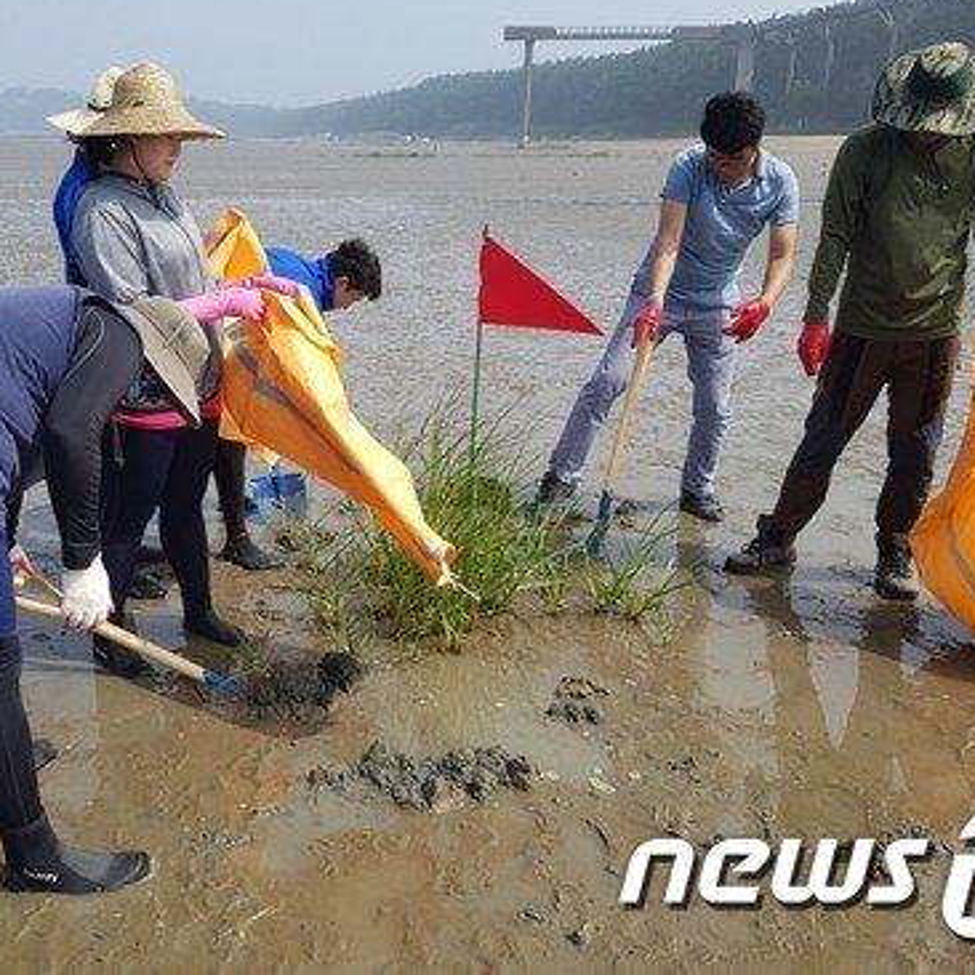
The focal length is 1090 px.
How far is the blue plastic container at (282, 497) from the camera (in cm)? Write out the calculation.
Edge pixels: (247, 495), (308, 494)
Actual size: about 29.2 cm
Size in pixels = sqrt((308 - 247)^2 + (495 - 494)^2) = 61 px
Depth = focal length * actual size / size in pixels = 1090 * 29.2 / 61 = 521.8 cm
